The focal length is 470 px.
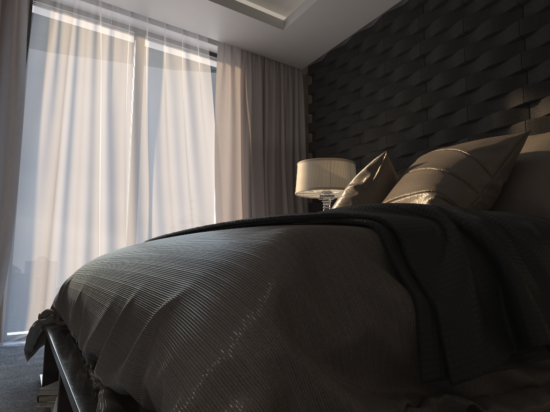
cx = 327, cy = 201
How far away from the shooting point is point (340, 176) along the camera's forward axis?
3285 millimetres

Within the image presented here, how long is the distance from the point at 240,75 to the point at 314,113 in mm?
790

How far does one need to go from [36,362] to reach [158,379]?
2457mm

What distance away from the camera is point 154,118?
384 cm

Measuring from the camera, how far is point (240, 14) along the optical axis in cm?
380

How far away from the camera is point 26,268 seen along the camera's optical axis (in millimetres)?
3119

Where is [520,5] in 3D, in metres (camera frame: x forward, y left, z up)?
(2.75, -1.13, 1.14)

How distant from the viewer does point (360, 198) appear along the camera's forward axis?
2.12 meters

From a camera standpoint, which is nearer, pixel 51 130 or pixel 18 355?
pixel 18 355

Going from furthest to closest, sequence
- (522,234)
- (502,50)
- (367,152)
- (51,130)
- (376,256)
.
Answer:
(367,152) → (51,130) → (502,50) → (522,234) → (376,256)

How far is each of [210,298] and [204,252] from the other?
17 centimetres

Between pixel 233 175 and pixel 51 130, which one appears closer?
pixel 51 130

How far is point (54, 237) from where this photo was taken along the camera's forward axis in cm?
330

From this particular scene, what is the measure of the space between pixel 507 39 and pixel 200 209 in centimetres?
268

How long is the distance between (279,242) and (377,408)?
245mm

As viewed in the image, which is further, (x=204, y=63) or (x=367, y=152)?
(x=204, y=63)

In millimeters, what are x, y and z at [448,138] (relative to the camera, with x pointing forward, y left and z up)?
(3124, -802, 418)

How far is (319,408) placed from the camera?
0.53 meters

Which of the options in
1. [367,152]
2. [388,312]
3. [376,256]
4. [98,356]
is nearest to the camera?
[388,312]

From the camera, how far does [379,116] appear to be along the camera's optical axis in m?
3.79

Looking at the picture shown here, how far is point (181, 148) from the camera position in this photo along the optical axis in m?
3.93

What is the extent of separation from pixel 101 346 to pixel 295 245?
558 mm

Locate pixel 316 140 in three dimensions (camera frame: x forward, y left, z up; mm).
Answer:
(4613, 106, 591)
